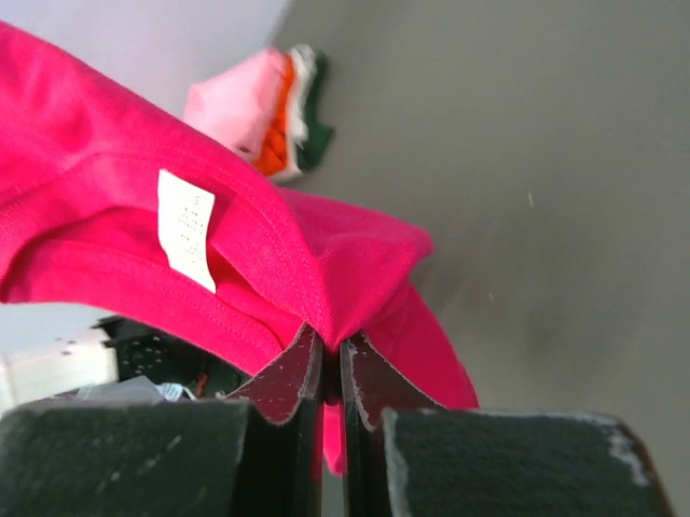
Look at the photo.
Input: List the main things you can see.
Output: Gripper jaws, pinkish-red fabric, white tag, folded cloths, grey surface
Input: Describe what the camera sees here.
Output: A dark two-jawed gripper is pinching a bright pinkish-red piece of fabric that has a white tag on it. Behind it is a plain grey surface, with a small stack of folded cloths in several colours near the top. Some blurry black and white items are at the lower left.
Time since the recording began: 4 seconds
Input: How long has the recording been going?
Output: 4 seconds
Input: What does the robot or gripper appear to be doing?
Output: Handling a piece of fabric, perhaps to fold it
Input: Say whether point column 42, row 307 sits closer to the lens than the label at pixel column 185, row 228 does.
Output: no
